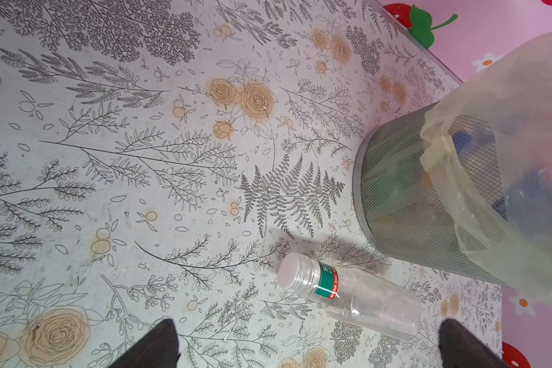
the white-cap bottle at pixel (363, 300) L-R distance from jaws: Right: 5.8 cm
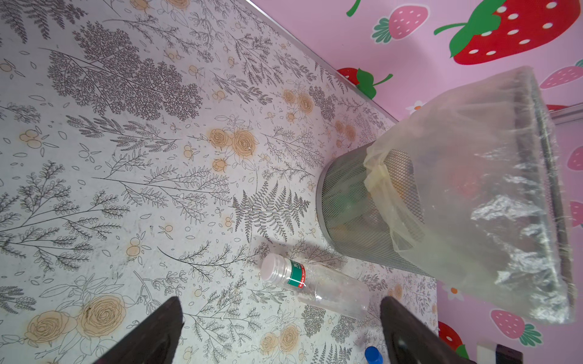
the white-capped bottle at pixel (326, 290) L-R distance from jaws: Right: 6.5 cm
